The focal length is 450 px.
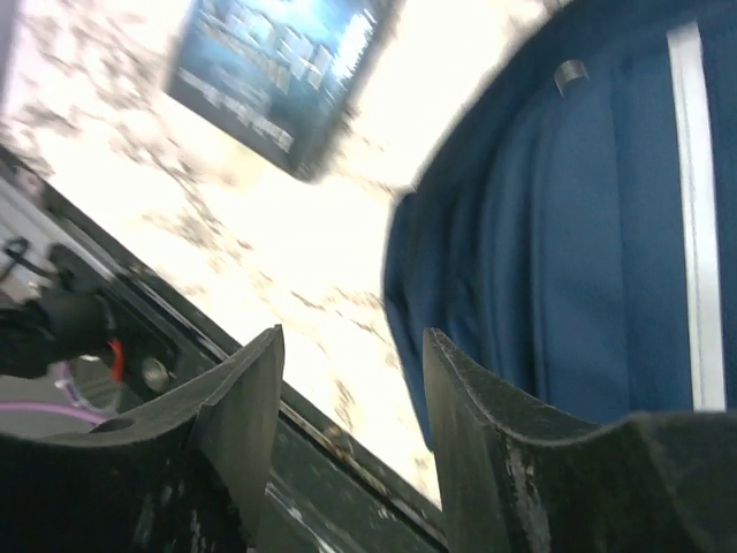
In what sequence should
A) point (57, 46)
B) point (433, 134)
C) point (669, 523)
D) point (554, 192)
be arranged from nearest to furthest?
point (669, 523) → point (554, 192) → point (433, 134) → point (57, 46)

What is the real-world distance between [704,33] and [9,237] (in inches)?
24.68

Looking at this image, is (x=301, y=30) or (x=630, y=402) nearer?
(x=630, y=402)

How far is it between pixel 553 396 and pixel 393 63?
0.721 feet

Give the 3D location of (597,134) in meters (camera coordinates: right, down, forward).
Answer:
(0.089, -0.058, 0.178)

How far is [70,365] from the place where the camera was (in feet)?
1.566

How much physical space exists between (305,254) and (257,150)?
0.263 ft

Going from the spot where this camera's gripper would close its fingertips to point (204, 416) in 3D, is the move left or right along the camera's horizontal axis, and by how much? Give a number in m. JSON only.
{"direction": "left", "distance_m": 0.023}

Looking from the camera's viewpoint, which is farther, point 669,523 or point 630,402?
point 630,402

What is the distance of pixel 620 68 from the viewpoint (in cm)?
17.5

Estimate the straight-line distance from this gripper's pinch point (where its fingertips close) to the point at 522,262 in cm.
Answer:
8.7

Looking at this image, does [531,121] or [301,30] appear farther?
[301,30]

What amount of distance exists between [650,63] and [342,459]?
0.307m

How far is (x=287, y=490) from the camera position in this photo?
0.366m

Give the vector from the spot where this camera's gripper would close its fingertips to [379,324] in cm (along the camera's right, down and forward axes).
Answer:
(1.1, 1.1, 16.3)

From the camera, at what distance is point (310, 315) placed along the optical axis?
1.106 ft

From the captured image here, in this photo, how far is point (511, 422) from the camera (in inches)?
2.87

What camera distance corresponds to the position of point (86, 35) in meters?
0.411

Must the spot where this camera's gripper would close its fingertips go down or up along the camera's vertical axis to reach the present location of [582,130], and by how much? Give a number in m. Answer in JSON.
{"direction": "up", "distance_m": 0.079}

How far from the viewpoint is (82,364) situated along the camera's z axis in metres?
0.468

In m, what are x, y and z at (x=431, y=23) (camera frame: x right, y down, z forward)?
(0.036, -0.156, 0.273)

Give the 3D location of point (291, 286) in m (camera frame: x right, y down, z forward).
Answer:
(-0.061, 0.005, 0.342)

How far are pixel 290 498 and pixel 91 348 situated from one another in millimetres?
228

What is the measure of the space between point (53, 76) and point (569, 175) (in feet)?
1.632

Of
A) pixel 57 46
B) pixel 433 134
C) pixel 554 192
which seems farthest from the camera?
pixel 57 46

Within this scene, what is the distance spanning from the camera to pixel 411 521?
1.059 feet

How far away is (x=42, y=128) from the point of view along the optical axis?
45.9 cm
